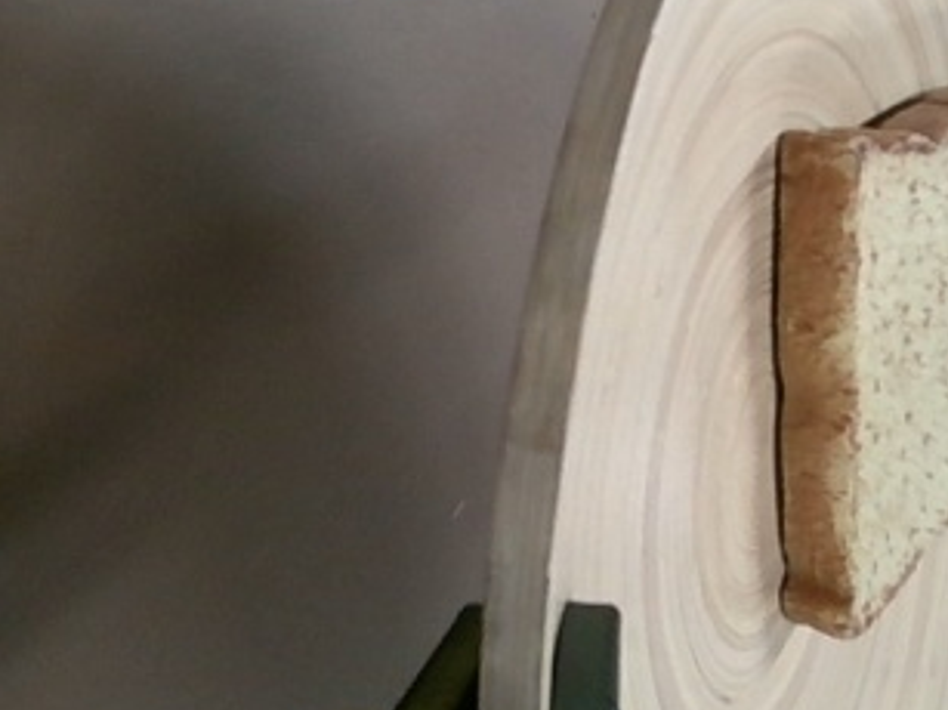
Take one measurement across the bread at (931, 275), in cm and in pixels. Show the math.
Actual size ≈ 10.9 cm
Opposite edges: (931, 94), (931, 535)
Apparent size = 535 - 94 = 441 px
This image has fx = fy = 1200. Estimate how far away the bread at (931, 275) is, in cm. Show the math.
Depth = focal length · actual size / apparent size = 1200 · 10.9 / 441 = 29.7 cm
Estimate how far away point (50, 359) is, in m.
0.237
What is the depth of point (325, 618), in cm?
31.1
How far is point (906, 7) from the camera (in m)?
0.282
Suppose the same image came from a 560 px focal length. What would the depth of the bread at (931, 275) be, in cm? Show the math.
Depth = focal length · actual size / apparent size = 560 · 10.9 / 441 = 13.8 cm
